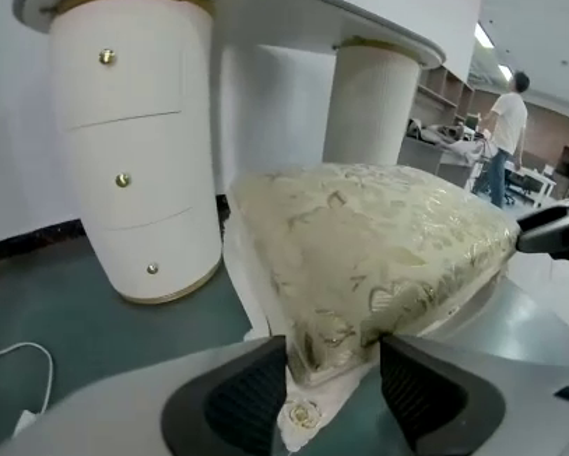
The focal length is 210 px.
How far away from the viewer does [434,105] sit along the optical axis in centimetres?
122.1

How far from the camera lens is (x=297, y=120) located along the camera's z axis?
0.952m

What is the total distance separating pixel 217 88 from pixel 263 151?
0.334 metres

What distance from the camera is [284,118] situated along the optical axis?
926 mm

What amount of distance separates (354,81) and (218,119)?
0.551m

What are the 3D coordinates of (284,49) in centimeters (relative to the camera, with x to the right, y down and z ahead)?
(-3.6, -75.4, 75.6)

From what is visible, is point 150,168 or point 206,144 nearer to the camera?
point 150,168

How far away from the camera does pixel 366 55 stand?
47.8 cm

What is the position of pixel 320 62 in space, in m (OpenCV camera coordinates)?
(0.134, -0.784, 0.841)

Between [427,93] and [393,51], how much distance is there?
3.343ft

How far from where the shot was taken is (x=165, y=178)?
42.2cm

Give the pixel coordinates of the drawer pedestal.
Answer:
[130, 137]

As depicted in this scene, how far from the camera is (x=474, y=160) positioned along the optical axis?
97.7 cm

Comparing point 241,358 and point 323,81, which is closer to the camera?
point 241,358

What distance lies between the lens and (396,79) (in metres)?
0.492

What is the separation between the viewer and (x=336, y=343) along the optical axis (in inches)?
3.80

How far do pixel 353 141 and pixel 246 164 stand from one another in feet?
1.704

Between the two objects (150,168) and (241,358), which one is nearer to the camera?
(241,358)
